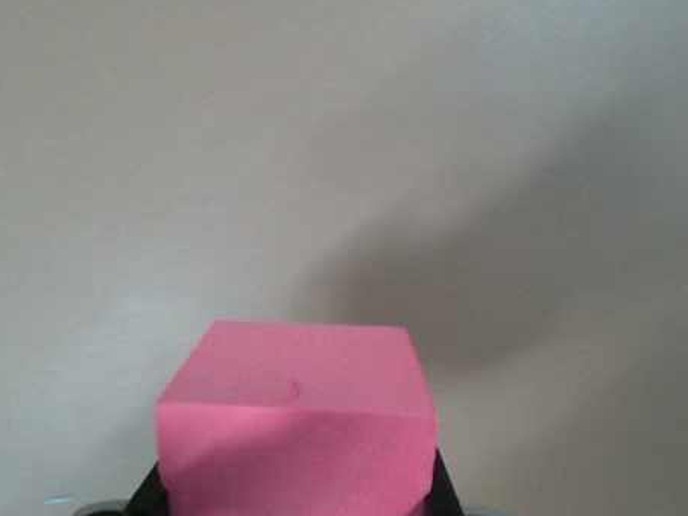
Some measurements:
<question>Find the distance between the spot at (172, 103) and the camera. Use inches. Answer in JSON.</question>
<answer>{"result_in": 10.2}</answer>
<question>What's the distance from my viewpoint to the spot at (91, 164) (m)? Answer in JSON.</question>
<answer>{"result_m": 0.260}</answer>
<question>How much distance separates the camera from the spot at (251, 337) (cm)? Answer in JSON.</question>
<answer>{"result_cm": 17.0}</answer>
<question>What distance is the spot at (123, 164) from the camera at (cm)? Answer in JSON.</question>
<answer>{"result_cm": 26.0}</answer>
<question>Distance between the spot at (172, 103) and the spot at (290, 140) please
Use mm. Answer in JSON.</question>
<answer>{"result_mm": 54}</answer>
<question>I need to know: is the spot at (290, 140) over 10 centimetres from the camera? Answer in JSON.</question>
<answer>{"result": true}</answer>
